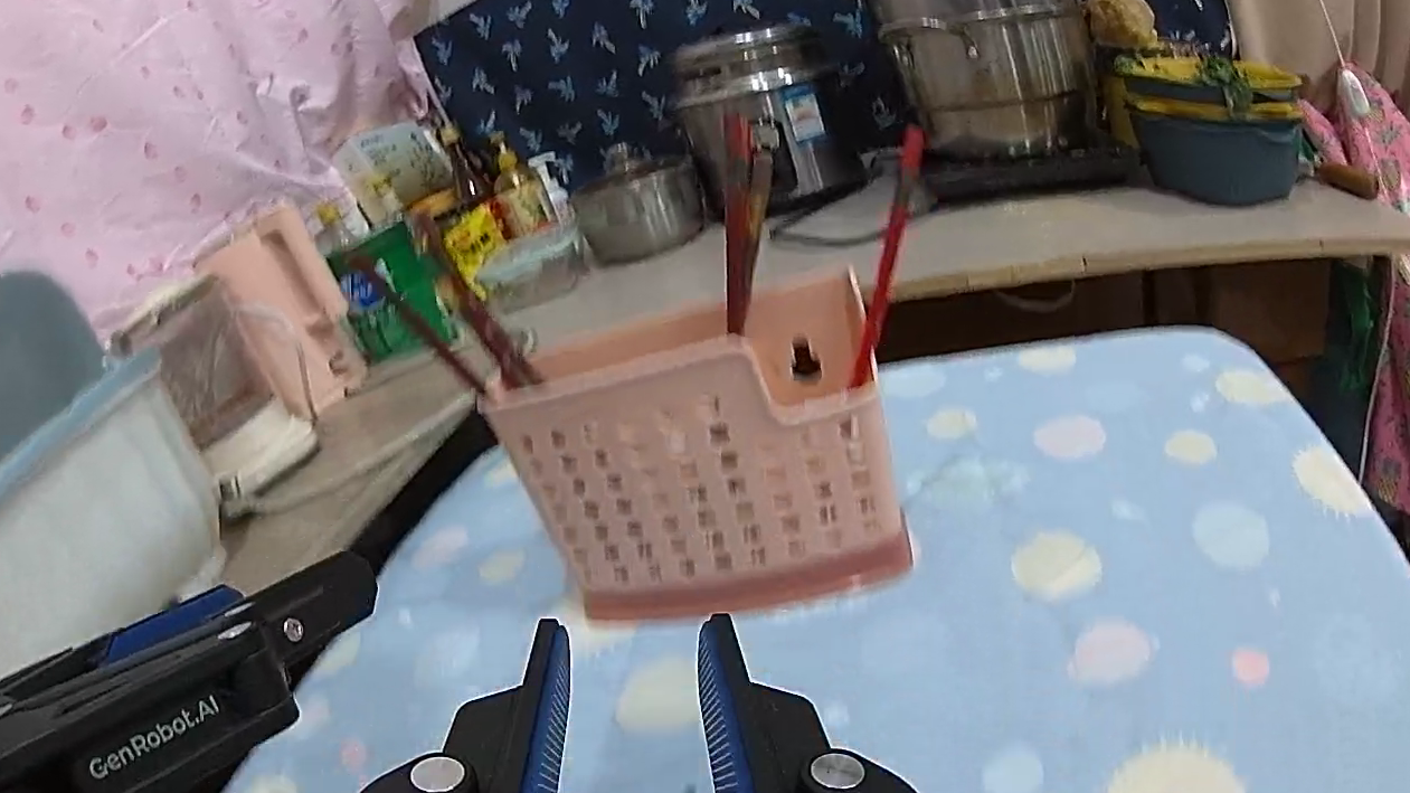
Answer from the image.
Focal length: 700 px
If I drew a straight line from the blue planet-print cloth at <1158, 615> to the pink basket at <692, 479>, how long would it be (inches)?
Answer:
Somewhere around 9.1 inches.
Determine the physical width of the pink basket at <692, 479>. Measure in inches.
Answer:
Something like 6.9 inches.
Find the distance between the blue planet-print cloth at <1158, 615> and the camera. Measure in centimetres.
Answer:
Approximately 23.9 centimetres.
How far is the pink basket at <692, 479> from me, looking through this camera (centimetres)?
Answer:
The depth is 32.0 centimetres.
